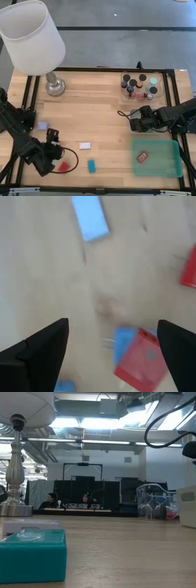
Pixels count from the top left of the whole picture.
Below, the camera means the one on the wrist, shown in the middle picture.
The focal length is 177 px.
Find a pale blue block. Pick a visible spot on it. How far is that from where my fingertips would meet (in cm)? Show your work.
Where the fingertips would meet: at (112, 326), depth: about 11.0 cm
Pale blue block: at (90, 218), depth: about 23.0 cm
Forward = object depth - fingertip depth = 23.0 - 11.0 = 12.0 cm
Right of the fingertips: about -1.8 cm
Down from the fingertips: about -12.1 cm
Straight-line distance = sqrt(forward^2 + right^2 + down^2) = sqrt(12.0^2 + (-1.8)^2 + (-12.1)^2) = 17.1 cm
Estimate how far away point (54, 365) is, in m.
0.08
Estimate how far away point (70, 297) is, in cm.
26.2
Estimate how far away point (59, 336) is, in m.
0.09
